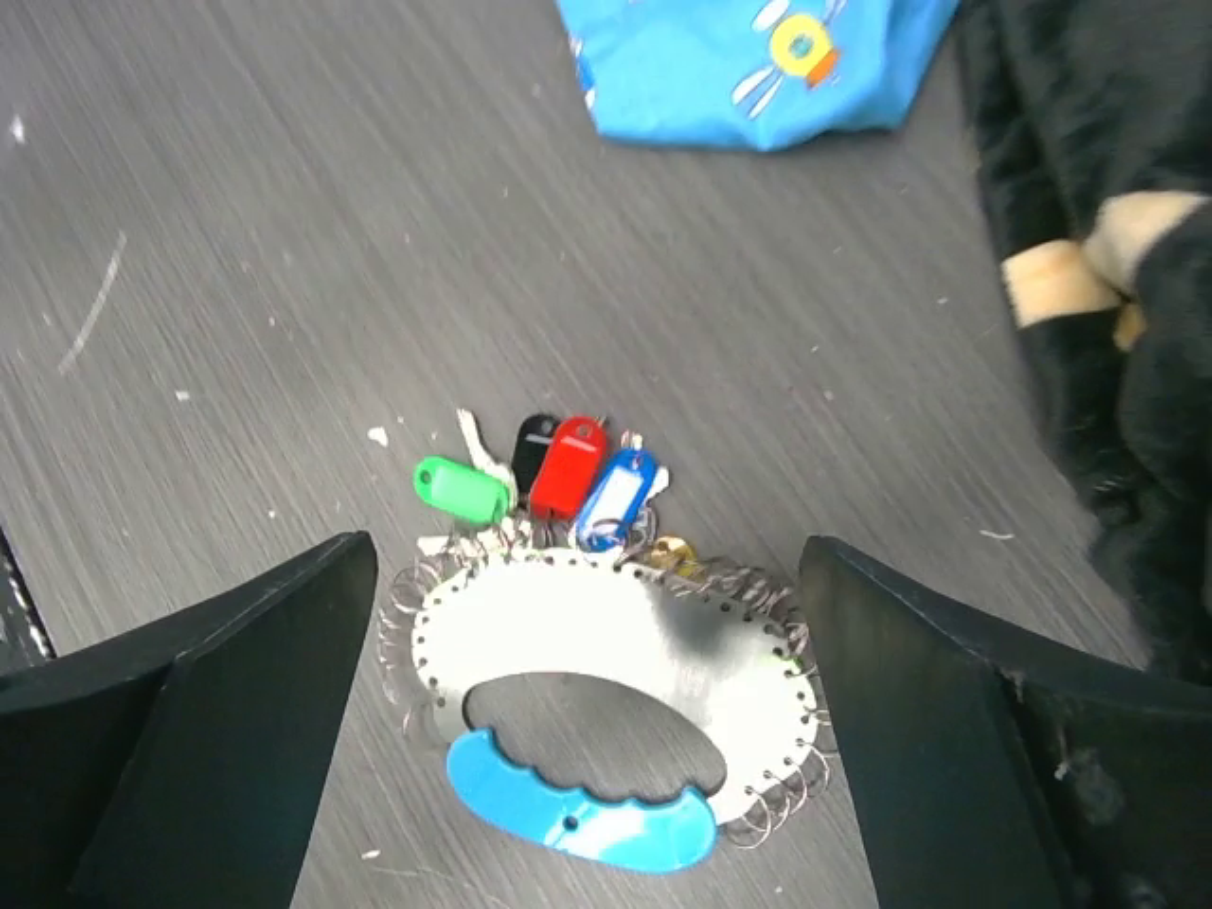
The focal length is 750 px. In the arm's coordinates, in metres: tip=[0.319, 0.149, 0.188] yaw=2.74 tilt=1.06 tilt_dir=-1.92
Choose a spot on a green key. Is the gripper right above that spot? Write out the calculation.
Green key: at (451, 487)
Where the gripper would land: (634, 579)
Error right in the picture ≈ -0.082 m
Error up in the picture ≈ 0.041 m
Picture right, in the arm's axes = (cos(yaw), sin(yaw)) = (cos(2.74), sin(2.74)) = (-0.920, 0.391)
Picture up, in the arm's axes = (-sin(yaw), cos(yaw)) = (-0.391, -0.920)
Move = error right × picture right + error up × picture up = -0.082 × (-0.920, 0.391) + 0.041 × (-0.391, -0.920) = (0.059, -0.070) m
Goal = tip + move = (0.319, 0.149) + (0.059, -0.070) = (0.378, 0.079) m
Length of the move = √(0.059² + (-0.070)²) = 0.092 m
Lined up (within 0.02 m)? 0.092 ≥ 0.02, so no
